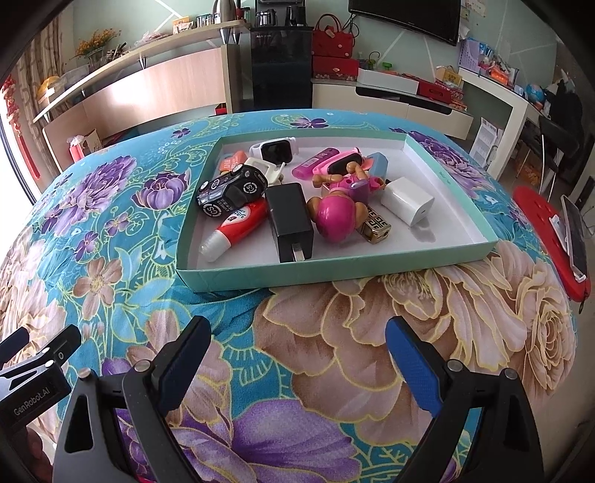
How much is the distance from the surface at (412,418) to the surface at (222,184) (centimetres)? Somewhere around 23.0 cm.
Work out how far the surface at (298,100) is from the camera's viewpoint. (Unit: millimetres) That's 1083 mm.
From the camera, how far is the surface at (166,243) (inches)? It's about 7.8 in away.
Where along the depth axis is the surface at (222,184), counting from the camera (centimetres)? It's 18.2 cm away.
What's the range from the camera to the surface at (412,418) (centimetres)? I'd say 10.6 cm.
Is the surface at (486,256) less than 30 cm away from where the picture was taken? yes
